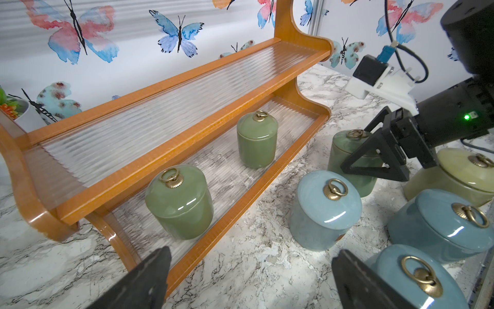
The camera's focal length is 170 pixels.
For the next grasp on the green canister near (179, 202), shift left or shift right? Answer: left
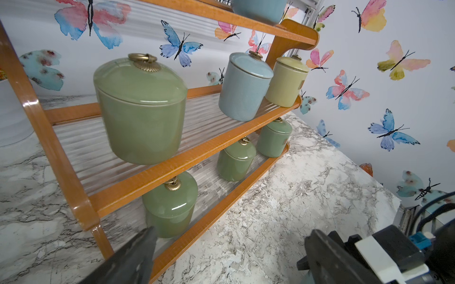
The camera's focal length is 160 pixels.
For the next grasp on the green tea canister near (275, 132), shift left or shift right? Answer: right
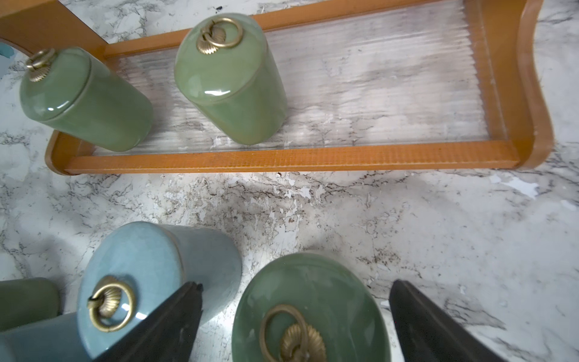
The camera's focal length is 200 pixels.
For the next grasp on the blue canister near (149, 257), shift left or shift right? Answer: left
